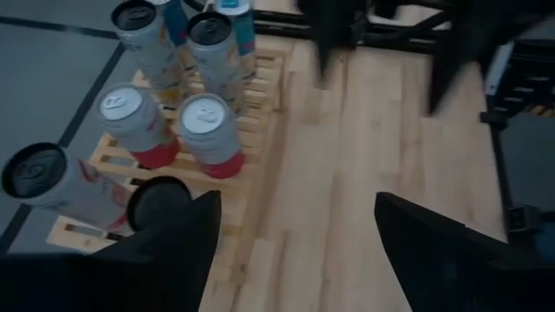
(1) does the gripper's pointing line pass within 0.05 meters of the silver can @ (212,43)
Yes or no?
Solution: No.
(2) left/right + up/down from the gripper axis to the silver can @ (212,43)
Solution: Left 0.086 meters; up 0.070 meters.
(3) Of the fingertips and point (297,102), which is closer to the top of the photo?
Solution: Point (297,102).
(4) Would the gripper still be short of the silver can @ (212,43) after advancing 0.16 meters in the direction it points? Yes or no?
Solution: Yes.
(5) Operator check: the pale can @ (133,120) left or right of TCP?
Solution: left
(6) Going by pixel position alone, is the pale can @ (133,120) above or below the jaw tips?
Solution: Above.
